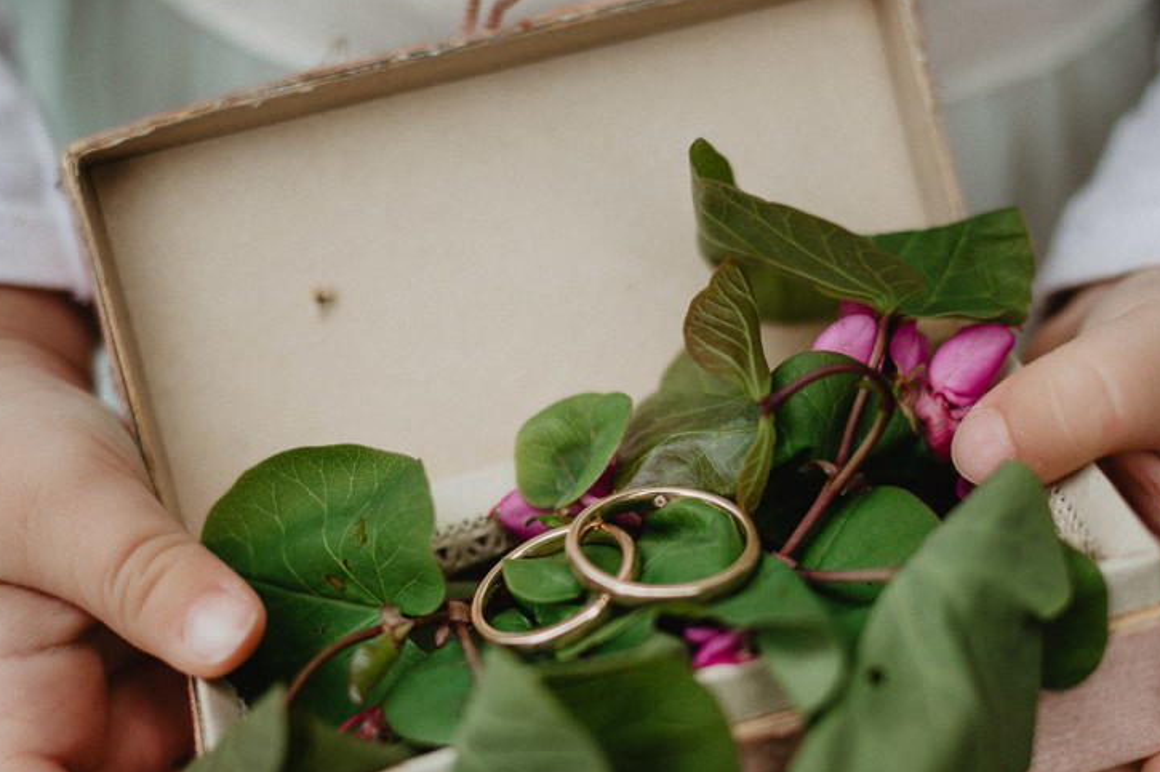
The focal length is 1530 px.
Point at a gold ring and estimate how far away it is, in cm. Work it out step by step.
Position in the image: (660, 590)
Edge pixels: (565, 545), (757, 552)
Apparent size = √((757 - 565)² + (552 - 545)²) = 192 px
Actual size ≈ 2.0 cm
Distance = focal length × actual size / apparent size = 1530 × 2.0 / 192 = 15.9 cm
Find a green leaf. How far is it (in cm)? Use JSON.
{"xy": [935, 686], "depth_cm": 14.3}
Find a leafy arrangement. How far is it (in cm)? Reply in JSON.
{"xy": [632, 617], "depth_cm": 15.9}
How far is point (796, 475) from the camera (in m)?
0.178
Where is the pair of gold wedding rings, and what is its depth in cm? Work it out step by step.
Position in the image: (626, 565)
Edge pixels: (472, 609), (757, 526)
Apparent size = √((757 - 472)² + (609 - 526)²) = 297 px
Actual size ≈ 3.1 cm
Distance = focal length × actual size / apparent size = 1530 × 3.1 / 297 = 16.0 cm
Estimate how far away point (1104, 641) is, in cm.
15.7
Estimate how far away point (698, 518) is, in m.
0.170
